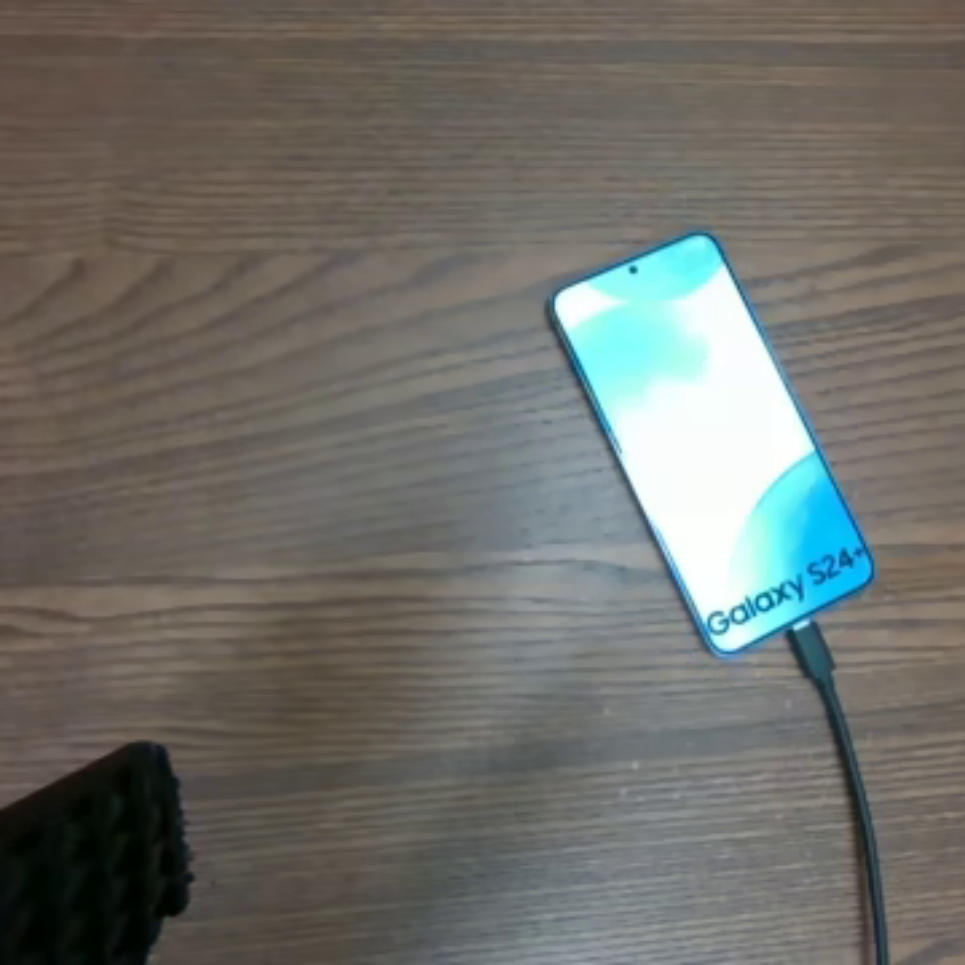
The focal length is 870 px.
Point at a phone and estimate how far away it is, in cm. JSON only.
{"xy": [714, 440], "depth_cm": 34.2}
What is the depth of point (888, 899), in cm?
33.9
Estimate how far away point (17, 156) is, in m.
0.328
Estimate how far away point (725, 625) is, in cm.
33.4
